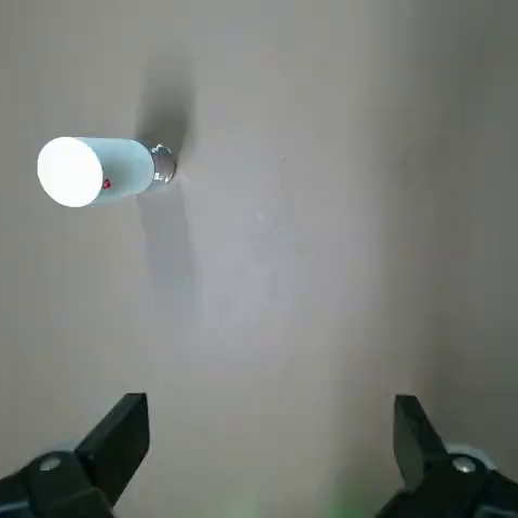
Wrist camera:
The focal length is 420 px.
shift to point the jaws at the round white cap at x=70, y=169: 18.6 centimetres to the left, then 10.5 centimetres up
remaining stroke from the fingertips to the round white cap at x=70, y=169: 20.7 centimetres
